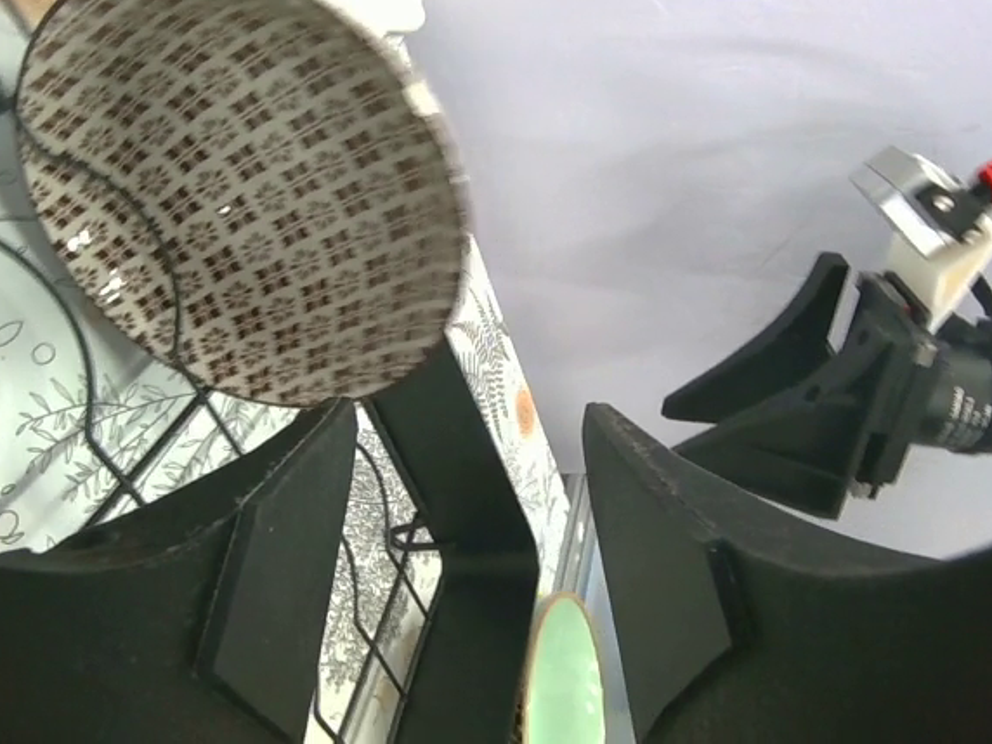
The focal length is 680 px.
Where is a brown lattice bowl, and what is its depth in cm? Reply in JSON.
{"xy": [238, 176], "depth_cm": 19.3}
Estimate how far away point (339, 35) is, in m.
0.147
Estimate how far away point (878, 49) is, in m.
0.390
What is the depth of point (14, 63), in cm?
18.7
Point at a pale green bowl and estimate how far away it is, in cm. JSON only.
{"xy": [562, 701], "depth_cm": 35.5}
